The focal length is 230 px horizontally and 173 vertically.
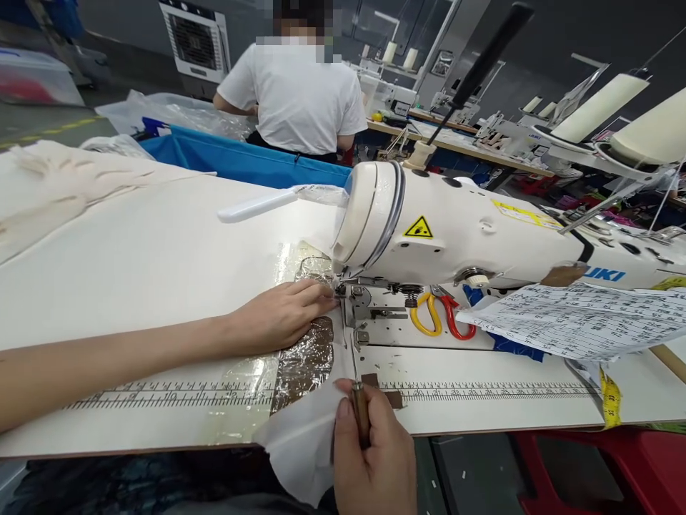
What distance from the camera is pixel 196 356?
0.711 ft

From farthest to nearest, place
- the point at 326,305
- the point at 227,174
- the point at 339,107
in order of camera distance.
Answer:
the point at 339,107 > the point at 227,174 > the point at 326,305

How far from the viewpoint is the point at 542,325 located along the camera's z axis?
0.260 meters

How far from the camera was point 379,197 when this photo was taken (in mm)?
145

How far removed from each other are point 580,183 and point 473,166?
9.932ft

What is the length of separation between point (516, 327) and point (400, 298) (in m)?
0.159

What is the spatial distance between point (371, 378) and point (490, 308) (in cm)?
17.5

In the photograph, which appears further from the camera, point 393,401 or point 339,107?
point 339,107

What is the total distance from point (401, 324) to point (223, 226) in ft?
1.157

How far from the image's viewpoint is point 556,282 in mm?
189

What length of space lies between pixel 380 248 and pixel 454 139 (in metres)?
1.697

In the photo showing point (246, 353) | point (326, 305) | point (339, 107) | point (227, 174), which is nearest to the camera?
point (246, 353)

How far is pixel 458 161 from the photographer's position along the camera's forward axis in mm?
1736

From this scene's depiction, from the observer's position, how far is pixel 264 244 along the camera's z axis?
0.384 m

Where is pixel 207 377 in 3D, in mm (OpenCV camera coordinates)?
(-135, 159, 234)

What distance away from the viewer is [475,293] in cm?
40.2

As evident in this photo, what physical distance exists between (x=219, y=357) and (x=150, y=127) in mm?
842

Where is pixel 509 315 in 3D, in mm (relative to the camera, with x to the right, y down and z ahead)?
(194, 90, 254)

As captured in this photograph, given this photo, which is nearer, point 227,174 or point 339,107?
point 227,174

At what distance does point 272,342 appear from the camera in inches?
9.65

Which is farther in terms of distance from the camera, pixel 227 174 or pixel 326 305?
pixel 227 174

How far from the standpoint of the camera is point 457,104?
0.134 metres

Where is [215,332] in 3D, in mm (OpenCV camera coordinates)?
(-122, 96, 225)
